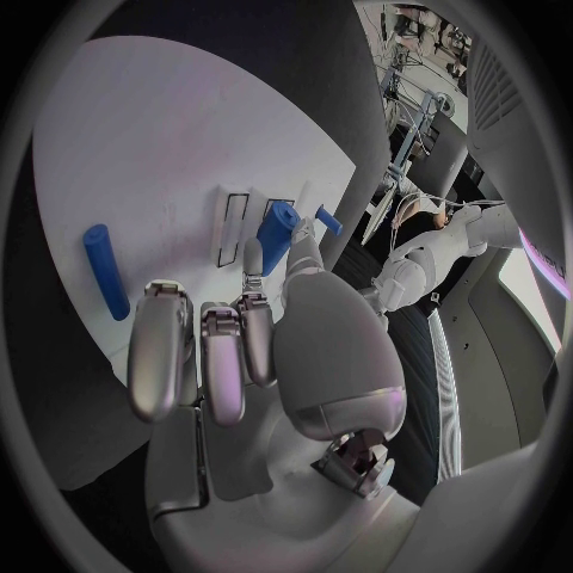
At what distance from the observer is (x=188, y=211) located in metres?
0.095

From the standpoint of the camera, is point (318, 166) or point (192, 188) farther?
point (318, 166)

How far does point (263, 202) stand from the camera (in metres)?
0.124

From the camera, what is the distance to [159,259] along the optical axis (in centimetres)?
9.5

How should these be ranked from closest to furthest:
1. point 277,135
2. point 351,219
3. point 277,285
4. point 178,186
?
point 178,186
point 277,135
point 277,285
point 351,219

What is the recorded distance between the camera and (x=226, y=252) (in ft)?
0.437

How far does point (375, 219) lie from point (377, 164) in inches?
46.63

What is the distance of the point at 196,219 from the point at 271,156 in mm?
76

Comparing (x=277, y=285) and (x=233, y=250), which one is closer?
(x=233, y=250)

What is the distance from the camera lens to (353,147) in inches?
8.75

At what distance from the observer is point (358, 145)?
229 millimetres

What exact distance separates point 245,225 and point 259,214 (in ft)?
0.046

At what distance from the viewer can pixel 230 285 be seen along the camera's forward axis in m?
0.185

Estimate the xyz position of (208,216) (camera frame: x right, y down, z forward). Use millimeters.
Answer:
(-56, -42, 111)

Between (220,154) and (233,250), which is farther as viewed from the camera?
(233,250)

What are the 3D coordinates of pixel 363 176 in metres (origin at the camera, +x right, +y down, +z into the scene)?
(0.206, -0.221, 0.339)

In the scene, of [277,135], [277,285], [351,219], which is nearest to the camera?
[277,135]

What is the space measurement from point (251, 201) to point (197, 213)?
0.136 feet

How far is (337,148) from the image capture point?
18.8cm

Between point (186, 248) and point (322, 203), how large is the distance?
208 mm

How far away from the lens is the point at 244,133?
0.301ft

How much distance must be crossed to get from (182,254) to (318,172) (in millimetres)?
176

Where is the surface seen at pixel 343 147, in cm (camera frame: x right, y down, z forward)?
(9.3, -16.7, 19.8)
